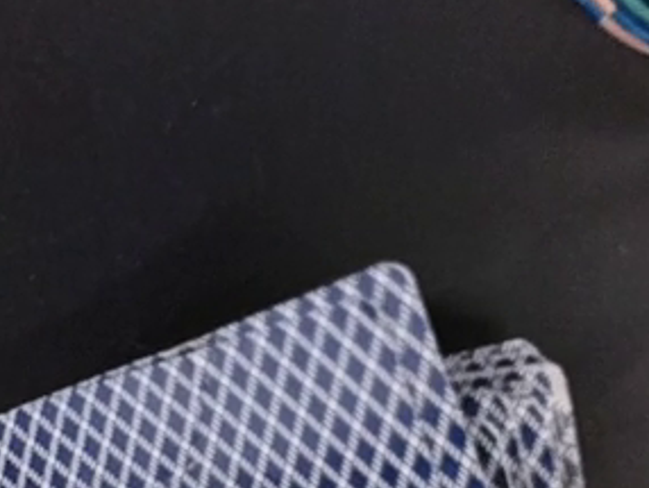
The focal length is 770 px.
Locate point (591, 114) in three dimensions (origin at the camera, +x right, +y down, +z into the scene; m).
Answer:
(0.041, -0.020, 0.113)

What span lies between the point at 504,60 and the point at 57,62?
7.1 cm

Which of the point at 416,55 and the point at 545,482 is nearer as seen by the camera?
the point at 545,482

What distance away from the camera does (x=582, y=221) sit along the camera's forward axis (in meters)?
0.112

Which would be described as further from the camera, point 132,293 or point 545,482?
point 132,293

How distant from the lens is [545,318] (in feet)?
0.366

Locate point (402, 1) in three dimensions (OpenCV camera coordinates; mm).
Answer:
(12, -38, 116)

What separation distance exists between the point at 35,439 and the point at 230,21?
0.225 feet

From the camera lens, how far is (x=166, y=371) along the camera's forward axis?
0.094 metres

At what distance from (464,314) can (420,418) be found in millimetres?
29

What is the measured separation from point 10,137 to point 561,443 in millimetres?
96

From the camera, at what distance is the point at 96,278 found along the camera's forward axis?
0.117 m

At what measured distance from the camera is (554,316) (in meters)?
0.112

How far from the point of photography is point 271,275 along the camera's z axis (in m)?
0.115

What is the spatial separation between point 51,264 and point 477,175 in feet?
0.221

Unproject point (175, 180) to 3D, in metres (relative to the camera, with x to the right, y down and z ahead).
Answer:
(-0.023, -0.010, 0.117)

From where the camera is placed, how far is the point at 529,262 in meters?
0.112

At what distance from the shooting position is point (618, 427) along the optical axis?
0.360 ft

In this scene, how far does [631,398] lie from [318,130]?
0.063 meters

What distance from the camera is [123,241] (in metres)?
0.117

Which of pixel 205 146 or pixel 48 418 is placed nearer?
pixel 48 418
